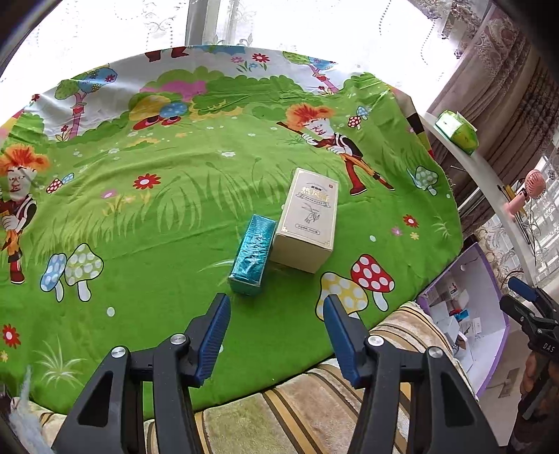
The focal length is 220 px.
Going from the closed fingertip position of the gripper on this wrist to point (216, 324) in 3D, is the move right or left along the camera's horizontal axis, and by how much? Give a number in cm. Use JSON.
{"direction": "left", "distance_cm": 2.7}

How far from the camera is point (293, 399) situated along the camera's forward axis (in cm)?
12.8

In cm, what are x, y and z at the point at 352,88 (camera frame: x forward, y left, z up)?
(38.5, -17.9, 35.8)

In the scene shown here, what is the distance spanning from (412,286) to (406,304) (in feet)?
0.114

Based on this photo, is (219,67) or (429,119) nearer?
(219,67)

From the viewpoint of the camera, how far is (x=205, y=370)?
0.231ft

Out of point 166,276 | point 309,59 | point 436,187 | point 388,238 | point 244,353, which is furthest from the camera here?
point 309,59

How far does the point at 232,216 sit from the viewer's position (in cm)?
23.9

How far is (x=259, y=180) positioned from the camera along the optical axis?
277mm

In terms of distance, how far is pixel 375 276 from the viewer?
237 mm

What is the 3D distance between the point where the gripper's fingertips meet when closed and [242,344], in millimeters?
75

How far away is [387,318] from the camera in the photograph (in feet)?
0.661

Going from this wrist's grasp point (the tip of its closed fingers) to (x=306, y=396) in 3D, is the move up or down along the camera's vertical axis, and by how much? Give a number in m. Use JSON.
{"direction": "down", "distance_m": 0.080}

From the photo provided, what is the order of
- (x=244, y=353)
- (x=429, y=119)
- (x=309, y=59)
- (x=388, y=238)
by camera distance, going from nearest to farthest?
(x=244, y=353) → (x=388, y=238) → (x=309, y=59) → (x=429, y=119)

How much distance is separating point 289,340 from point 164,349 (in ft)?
0.448

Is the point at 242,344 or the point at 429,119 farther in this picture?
the point at 429,119

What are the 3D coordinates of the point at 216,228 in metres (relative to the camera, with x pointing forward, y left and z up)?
(0.227, 0.065, 0.014)

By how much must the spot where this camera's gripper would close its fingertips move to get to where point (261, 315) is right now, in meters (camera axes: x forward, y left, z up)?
(0.059, 0.012, -0.033)

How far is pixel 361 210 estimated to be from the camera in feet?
0.953

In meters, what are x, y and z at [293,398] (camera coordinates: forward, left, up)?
(0.128, -0.014, -0.116)

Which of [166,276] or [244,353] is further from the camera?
[166,276]

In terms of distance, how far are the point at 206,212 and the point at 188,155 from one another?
0.382ft

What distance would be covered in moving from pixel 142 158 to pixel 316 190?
0.262 m

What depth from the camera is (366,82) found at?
383 millimetres

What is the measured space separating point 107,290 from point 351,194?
13.29 inches

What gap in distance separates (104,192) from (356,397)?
359 mm

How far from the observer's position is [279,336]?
18.2 cm
